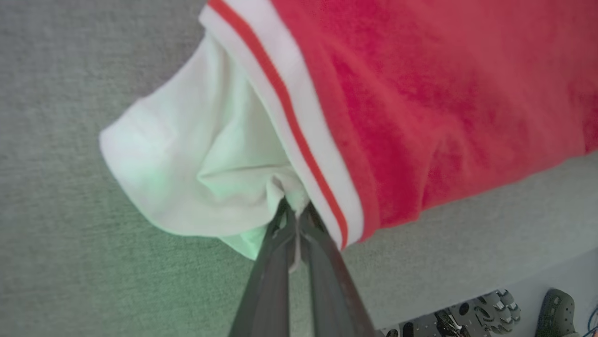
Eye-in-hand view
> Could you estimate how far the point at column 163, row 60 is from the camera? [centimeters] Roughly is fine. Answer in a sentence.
The camera is separated from the point at column 163, row 60 by 8 centimeters.
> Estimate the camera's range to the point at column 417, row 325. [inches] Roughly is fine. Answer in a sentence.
Measured from the camera, the point at column 417, row 325 is 16 inches away.
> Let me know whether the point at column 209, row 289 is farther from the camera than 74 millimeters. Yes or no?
Yes.
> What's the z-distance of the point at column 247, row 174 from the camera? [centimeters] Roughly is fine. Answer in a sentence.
In camera coordinates, the point at column 247, row 174 has a depth of 9 centimeters.
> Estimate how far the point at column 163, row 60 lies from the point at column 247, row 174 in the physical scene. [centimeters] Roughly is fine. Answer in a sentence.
A straight line from the point at column 247, row 174 to the point at column 163, row 60 would be 5 centimeters long.
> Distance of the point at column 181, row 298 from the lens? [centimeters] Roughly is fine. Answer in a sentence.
The point at column 181, row 298 appears at a camera distance of 10 centimeters.
